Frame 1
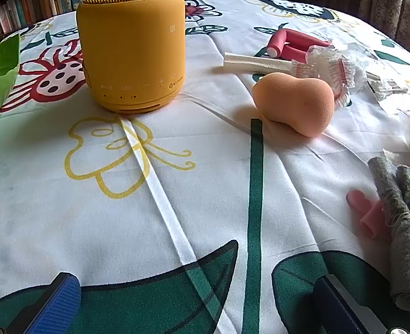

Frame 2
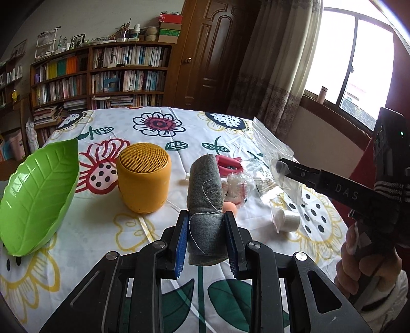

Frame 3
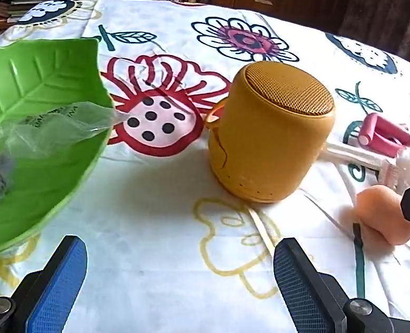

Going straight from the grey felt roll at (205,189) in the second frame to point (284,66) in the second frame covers 1.505 m.
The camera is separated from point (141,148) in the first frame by 0.160 m.
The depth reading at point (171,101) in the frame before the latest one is 1.597 m.
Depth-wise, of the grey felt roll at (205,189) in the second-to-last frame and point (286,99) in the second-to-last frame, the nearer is the grey felt roll at (205,189) in the second-to-last frame.
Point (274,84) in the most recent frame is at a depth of 0.185 m.
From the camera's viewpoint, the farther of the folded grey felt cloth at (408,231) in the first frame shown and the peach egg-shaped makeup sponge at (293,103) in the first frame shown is the peach egg-shaped makeup sponge.
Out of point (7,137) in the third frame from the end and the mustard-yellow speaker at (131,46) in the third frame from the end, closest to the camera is the mustard-yellow speaker at (131,46) in the third frame from the end.
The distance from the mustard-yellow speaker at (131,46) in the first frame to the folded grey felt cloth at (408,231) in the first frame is 0.173 m.
